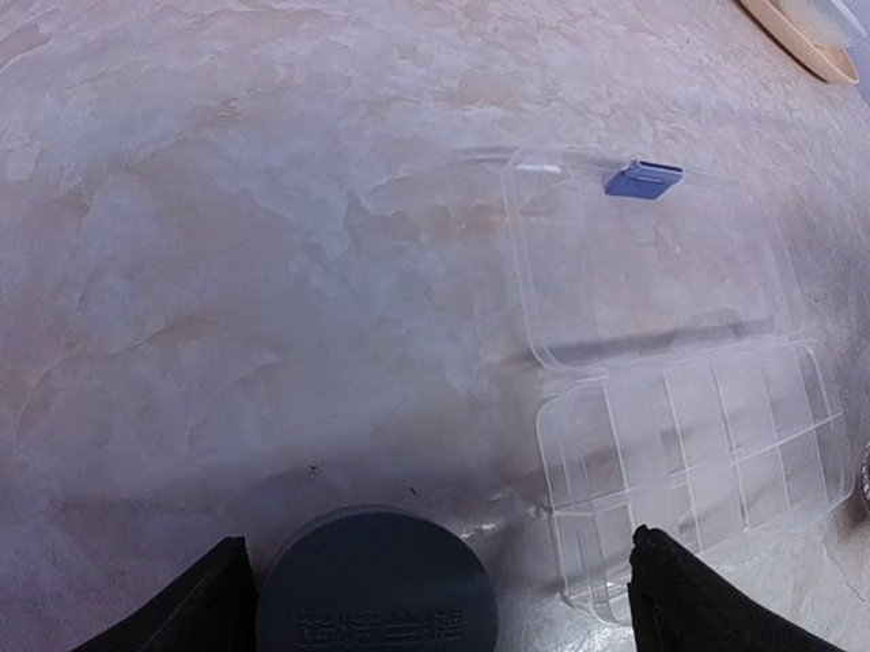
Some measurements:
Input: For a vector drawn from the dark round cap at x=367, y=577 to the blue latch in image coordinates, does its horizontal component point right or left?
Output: right
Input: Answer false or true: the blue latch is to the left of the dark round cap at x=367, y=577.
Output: false
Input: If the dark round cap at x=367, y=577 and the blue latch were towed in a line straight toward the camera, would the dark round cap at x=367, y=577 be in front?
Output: yes
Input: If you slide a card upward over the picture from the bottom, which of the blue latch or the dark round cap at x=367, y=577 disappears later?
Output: the blue latch
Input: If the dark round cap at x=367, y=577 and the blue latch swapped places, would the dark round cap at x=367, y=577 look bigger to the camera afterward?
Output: no
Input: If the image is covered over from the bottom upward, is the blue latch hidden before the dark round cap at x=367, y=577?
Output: no
